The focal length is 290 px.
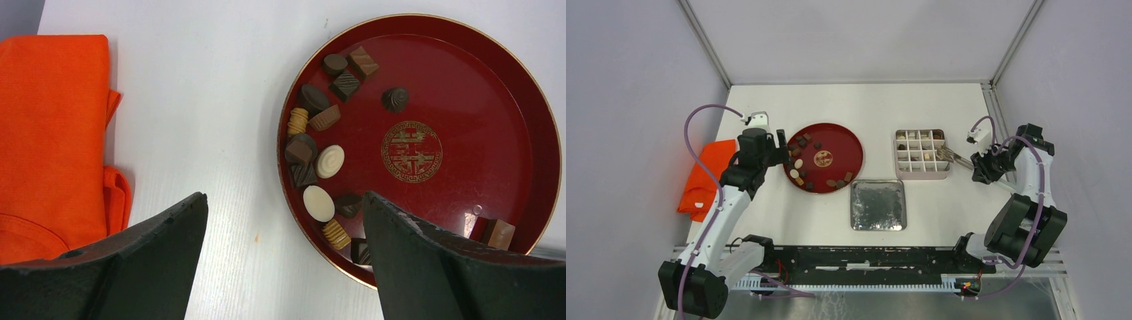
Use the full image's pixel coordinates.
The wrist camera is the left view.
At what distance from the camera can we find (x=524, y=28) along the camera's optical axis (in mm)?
346

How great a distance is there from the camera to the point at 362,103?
32.6cm

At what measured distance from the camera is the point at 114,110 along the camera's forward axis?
1.042 feet

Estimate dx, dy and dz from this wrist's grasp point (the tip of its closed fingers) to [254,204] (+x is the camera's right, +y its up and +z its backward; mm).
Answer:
(-34, -29, -164)

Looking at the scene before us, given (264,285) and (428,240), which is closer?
(428,240)

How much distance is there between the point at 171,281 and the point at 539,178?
0.385 meters

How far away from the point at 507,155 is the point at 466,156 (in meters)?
0.048

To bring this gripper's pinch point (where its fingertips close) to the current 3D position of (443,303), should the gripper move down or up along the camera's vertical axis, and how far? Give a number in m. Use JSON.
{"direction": "down", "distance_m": 0.017}

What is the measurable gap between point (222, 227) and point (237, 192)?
40 mm

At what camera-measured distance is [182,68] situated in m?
0.328

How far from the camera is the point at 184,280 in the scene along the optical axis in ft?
0.372

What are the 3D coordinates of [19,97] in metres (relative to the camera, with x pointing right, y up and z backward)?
(-0.278, 0.067, -0.297)

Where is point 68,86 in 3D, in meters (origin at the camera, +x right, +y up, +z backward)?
(-0.231, 0.079, -0.301)

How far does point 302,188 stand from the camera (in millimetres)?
304

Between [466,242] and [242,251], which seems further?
[242,251]

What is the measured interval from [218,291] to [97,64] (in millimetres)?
274

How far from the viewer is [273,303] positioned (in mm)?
302

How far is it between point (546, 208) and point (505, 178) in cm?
4.5

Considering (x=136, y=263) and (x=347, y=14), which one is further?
(x=347, y=14)

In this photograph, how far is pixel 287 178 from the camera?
0.991 ft

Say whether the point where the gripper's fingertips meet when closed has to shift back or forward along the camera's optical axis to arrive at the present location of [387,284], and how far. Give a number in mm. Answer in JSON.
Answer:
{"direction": "back", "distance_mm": 38}

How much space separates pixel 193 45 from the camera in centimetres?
33.1

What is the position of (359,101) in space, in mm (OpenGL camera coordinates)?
(81, 67, -326)

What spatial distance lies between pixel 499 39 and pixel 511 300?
0.400m

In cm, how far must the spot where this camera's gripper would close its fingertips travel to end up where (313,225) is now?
16.1
